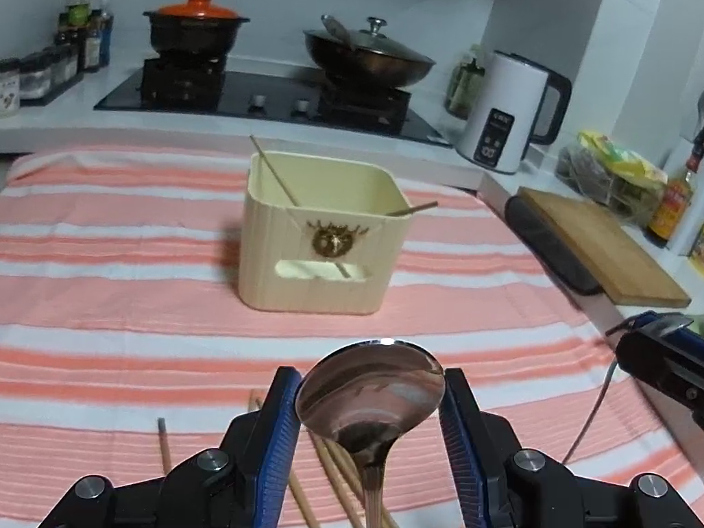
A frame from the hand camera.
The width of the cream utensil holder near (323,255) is 15.7 cm.
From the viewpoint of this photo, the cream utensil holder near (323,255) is 40.2 cm away.
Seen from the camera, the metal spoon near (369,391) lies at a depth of 10.6 cm.
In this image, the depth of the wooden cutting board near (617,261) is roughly 58.1 cm.
